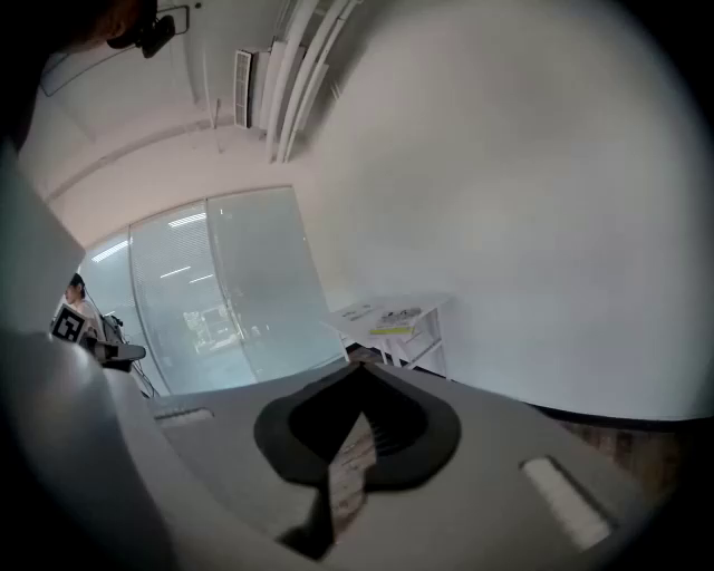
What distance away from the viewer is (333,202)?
4.731 feet

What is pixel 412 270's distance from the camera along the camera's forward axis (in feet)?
2.999

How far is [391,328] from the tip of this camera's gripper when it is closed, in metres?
0.494

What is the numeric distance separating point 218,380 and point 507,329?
7.227ft

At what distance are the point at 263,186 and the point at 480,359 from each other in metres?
2.285

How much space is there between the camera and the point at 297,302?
5.449 ft

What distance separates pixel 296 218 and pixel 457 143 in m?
1.601

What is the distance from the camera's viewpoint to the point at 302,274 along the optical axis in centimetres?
170.2

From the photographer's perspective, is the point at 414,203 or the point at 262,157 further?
the point at 262,157

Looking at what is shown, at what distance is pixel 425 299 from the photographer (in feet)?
2.616

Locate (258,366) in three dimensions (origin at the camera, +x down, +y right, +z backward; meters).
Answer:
(0.835, -0.991, -1.423)

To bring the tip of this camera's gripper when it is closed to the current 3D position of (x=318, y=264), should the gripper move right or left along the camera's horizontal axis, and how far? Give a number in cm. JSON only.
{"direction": "left", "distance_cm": 41.9}

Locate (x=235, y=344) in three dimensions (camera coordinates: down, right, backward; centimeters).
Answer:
(58.5, -115.6, -133.4)

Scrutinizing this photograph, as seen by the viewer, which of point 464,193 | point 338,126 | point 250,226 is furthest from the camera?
point 250,226

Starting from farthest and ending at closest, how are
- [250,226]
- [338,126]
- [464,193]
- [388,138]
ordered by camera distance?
[250,226] > [338,126] > [388,138] > [464,193]

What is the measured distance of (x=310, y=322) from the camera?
172.2 cm

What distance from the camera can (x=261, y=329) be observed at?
4.822 ft

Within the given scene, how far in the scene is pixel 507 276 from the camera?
1.655ft

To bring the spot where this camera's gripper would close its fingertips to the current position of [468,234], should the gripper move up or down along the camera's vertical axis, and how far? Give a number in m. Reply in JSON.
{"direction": "up", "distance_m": 0.248}

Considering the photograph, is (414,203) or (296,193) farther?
(296,193)

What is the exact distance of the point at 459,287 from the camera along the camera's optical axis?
27.91 inches

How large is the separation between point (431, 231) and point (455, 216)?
14.3cm

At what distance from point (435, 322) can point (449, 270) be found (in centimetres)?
28.1

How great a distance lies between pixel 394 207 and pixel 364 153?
0.465 metres

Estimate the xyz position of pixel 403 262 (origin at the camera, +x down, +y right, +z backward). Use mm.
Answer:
(-114, 261, -953)

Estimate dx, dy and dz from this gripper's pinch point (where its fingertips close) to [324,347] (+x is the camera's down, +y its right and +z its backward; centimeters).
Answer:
(67.3, -37.4, -167.8)
